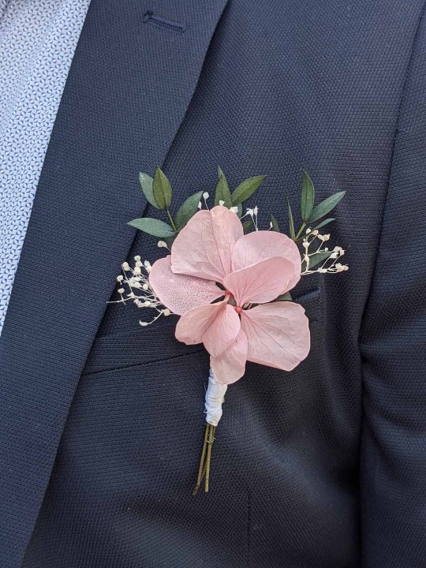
**i need the depth for the white thread wrap at pixel (214, 400)**
15.8 in.

**Give the true size of the flower stem at pixel (202, 461) along its longest axis.**
1.3 in.

**longest dimension the boutonniere at pixel (230, 282)**
5.1 in.

**Please work out how wide the boutonniere at pixel (230, 282) is.**
3.6 in.

**Before I do anything, I need to know how wide the white thread wrap at pixel (214, 400) is.**
0.3 in.

